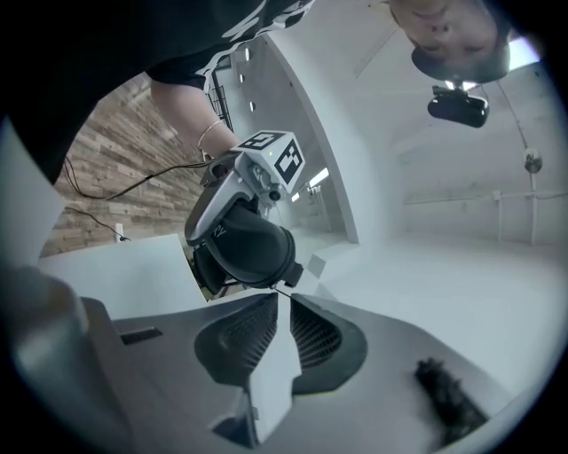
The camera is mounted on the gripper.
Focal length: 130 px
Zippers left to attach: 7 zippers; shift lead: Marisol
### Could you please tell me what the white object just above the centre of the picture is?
It is a white cube with black-and-white square markers on its faces.

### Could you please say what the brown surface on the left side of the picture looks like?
Wooden planks

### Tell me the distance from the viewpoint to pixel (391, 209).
6 feet

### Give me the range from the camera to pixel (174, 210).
4 feet

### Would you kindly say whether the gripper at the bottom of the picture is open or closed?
The gripper is nearly closed, with a narrow gap between its fingers.

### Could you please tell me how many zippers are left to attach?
There are 7 zippers left to attach.

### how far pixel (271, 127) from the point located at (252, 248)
26 feet

